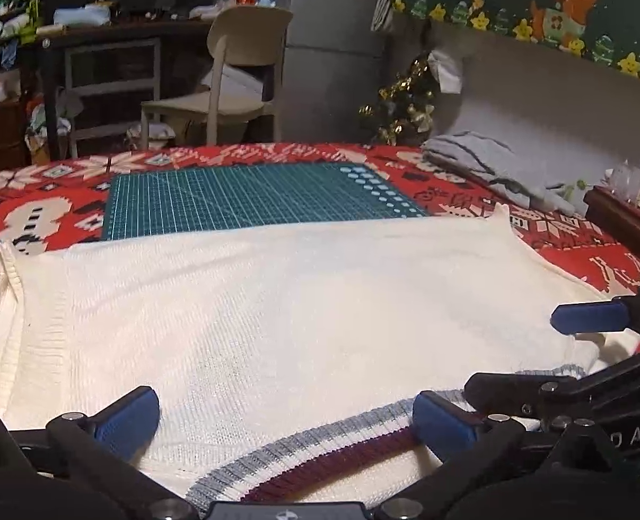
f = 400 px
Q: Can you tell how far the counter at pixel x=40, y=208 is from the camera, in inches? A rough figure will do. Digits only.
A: 12
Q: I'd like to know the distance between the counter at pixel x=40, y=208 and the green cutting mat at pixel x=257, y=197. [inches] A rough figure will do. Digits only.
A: 8
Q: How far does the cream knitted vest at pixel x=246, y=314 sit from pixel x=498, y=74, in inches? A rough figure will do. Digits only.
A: 58
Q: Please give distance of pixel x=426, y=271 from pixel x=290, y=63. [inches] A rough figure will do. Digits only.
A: 61
